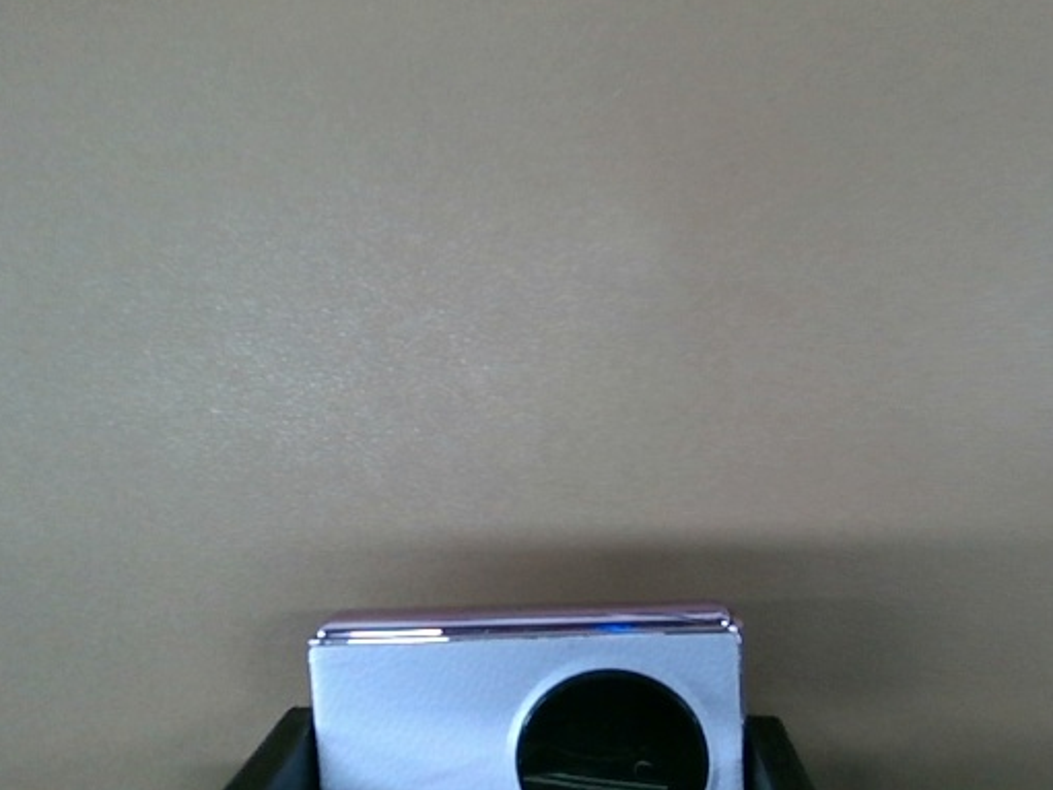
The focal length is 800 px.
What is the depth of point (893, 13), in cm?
16.8
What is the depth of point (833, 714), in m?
0.163
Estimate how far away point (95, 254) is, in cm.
16.0
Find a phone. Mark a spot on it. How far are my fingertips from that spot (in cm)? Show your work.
Where the fingertips would meet: at (535, 740), depth ≈ 16.4 cm
Phone: at (530, 764), depth ≈ 13.5 cm
Forward = object depth − fingertip depth = 13.5 − 16.4 = -2.9 cm
Right of the fingertips ≈ 0.1 cm
Down from the fingertips ≈ -0.7 cm
Straight-line distance = √(forward² + right² + down²) = √((-2.9)² + 0.1² + (-0.7)²) = 3.0 cm
